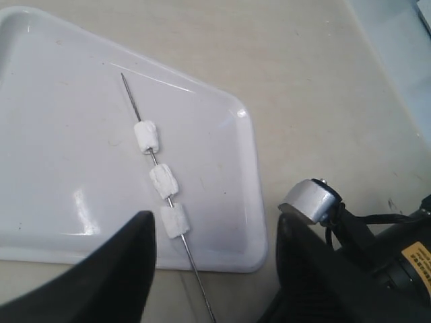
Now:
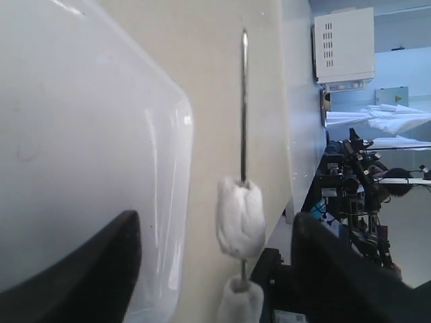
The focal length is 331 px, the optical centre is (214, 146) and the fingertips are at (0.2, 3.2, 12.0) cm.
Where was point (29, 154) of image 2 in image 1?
[116, 141]
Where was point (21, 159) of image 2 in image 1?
[111, 144]
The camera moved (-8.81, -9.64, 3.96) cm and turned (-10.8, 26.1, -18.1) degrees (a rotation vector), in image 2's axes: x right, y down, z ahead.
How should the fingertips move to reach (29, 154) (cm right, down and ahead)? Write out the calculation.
In image 1: (116, 141)
Lens distortion: small
With the camera's turn undone = (116, 141) rotated by (10.8, -26.1, 18.1) degrees = (-74, -4)
Parallax in y = -4 - 154 = -158 px
Pixels from centre = -4 - 146 = -150 px
Depth = (focal length * move down - pixels from centre * move ahead) / parallax = (331 * (-9.64) - (-150) * 3.96) / (-158) = (-3190.84 - (-594)) / (-158) = -2596.84 / (-158) = 16.4 cm
Right of the camera = (x - centre x) * depth / focal length = (29 - 214) * 16.4 / 331 = -9.2 cm
Down from the camera = (y - centre y) * depth / focal length = (154 - 146) * 16.4 / 331 = 0.4 cm
Offset = (right, down, depth) - fingertips = (-9.2, 0.4, 16.4) - (0.2, 3.2, 12.0) = (-9.4, -2.8, 4.4) cm
Between the fingers? no
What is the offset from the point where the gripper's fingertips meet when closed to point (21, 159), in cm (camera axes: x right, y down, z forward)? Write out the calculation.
In image 1: (111, 144)
Lens distortion: small
With the camera's turn undone = (111, 144) rotated by (10.8, -26.1, 18.1) degrees = (-83, -3)
Parallax in y = -3 - 159 = -162 px
Pixels from centre = -3 - 146 = -149 px
Depth = (focal length * move down - pixels from centre * move ahead) / parallax = (331 * (-9.64) - (-149) * 3.96) / (-162) = (-3190.84 - (-590.04)) / (-162) = -2600.8 / (-162) = 16.1 cm
Right of the camera = (x - centre x) * depth / focal length = (21 - 214) * 16.1 / 331 = -9.4 cm
Down from the camera = (y - centre y) * depth / focal length = (159 - 146) * 16.1 / 331 = 0.6 cm
Offset = (right, down, depth) - fingertips = (-9.4, 0.6, 16.1) - (0.2, 3.2, 12.0) = (-9.6, -2.6, 4.1) cm
Between the fingers? no
